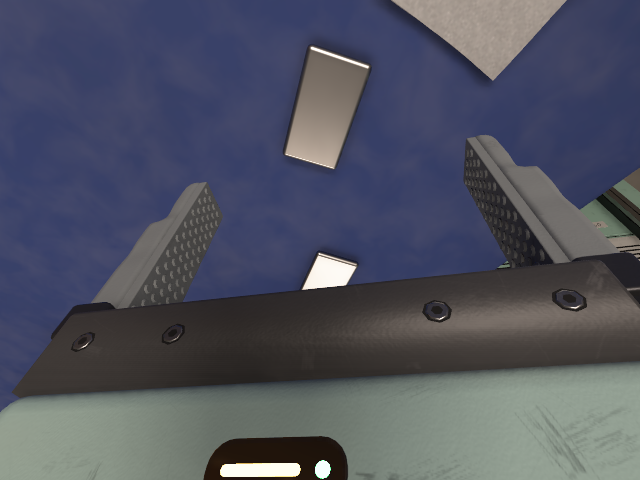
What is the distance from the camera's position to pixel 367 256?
37.3 centimetres

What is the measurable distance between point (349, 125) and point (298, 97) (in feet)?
0.150

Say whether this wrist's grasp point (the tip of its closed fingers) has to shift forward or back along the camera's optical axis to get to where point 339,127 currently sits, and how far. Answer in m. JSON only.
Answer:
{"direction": "forward", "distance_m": 0.125}

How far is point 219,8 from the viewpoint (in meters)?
0.235

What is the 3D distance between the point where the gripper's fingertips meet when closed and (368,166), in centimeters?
16.4

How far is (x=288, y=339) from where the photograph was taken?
6.0 centimetres

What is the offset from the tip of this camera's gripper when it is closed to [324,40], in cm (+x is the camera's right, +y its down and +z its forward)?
(-0.2, -11.8, 9.4)

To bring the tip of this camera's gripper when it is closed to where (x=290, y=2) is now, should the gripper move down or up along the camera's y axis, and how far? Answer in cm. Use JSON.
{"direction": "up", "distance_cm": 13.6}

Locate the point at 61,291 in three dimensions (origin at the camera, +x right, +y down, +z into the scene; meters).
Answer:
(-0.332, 0.066, 0.436)

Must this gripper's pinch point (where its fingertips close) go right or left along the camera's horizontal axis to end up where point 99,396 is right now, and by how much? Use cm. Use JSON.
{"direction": "left", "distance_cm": 4.4}

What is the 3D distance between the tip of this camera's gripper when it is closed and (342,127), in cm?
14.2

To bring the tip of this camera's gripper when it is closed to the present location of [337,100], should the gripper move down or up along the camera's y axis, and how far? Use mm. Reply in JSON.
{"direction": "up", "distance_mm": 82}

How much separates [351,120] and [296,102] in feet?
0.150

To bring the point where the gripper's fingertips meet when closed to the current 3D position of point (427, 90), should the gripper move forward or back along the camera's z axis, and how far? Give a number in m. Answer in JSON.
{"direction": "forward", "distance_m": 0.112}

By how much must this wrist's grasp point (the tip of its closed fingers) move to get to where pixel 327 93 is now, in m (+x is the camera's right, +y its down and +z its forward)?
(0.000, -0.086, 0.109)

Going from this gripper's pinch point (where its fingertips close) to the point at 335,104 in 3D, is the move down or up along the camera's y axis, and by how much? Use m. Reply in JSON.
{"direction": "up", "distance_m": 0.079}

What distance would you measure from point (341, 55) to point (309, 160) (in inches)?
3.36

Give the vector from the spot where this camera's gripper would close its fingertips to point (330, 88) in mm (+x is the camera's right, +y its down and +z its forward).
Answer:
(3, -89, 107)

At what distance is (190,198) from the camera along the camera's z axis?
0.470ft

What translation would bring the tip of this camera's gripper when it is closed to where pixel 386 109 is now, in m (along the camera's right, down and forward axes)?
(0.048, -0.079, 0.122)
